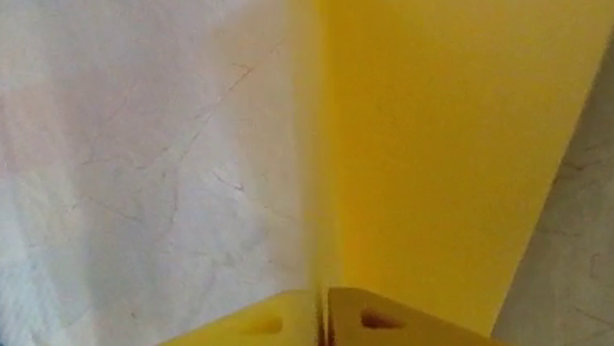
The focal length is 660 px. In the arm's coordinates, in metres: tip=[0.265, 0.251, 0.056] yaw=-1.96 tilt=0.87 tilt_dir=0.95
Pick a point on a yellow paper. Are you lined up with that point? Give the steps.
Yellow paper: at (448, 59)
Where the gripper would land, going straight down: (465, 243)
Gap right in the image ~ -0.003 m
Gap up in the image ~ 0.033 m
Image right, in the arm's axes = (cos(yaw), sin(yaw)) = (cos(-1.96), sin(-1.96)) = (-0.379, -0.925)
Image up, in the arm's axes = (-sin(yaw), cos(yaw)) = (0.925, -0.379)
Move = gap right * image right + gap up * image up = -0.003 * (-0.379, -0.925) + 0.033 * (0.925, -0.379) = (0.032, -0.010) m
New position = tip + move = (0.265, 0.251) + (0.032, -0.010) = (0.297, 0.241) m
Distance to move = sqrt(0.032**2 + (-0.010)**2) = 0.034 m
Lined up (within 0.02 m)? 0.034 >= 0.02, so no
